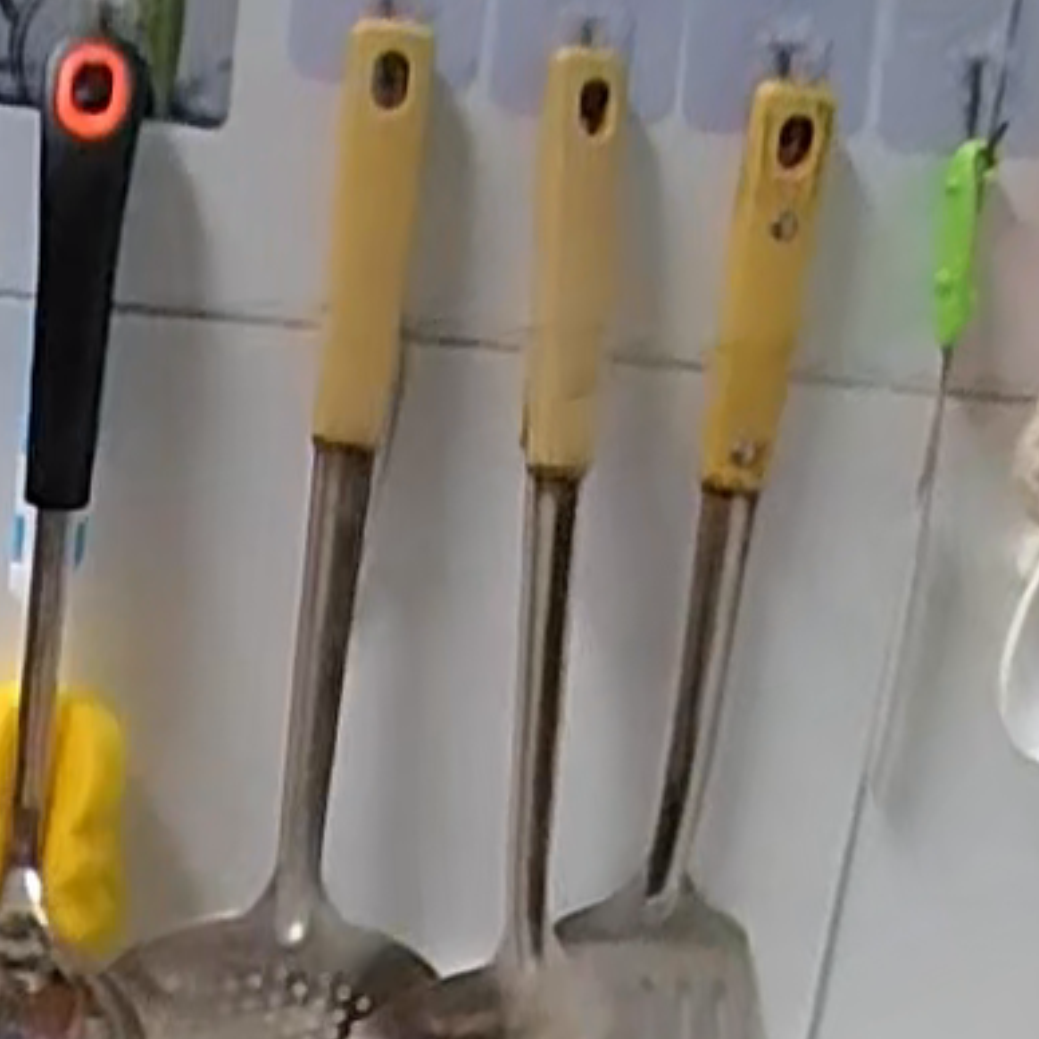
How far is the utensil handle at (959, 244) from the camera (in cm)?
54.5
